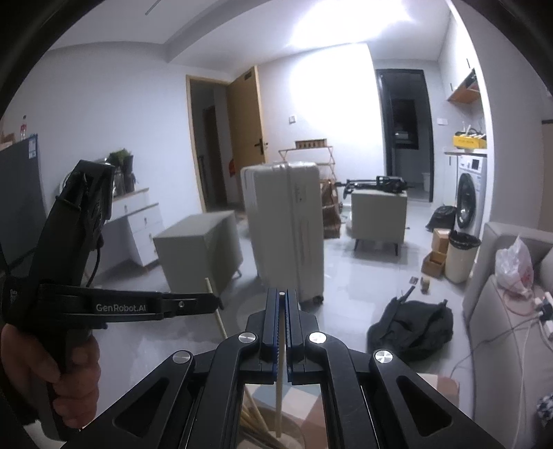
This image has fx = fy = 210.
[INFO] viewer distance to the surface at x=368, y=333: 3 feet
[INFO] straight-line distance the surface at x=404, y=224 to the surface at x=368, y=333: 3 feet
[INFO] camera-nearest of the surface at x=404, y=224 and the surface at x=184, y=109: the surface at x=404, y=224
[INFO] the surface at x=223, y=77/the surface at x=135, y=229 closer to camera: the surface at x=135, y=229
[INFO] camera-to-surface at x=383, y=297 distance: 4 feet
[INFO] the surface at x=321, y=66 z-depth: 7 feet
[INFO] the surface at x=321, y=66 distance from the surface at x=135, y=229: 9 feet
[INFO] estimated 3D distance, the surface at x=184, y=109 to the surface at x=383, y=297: 9 feet
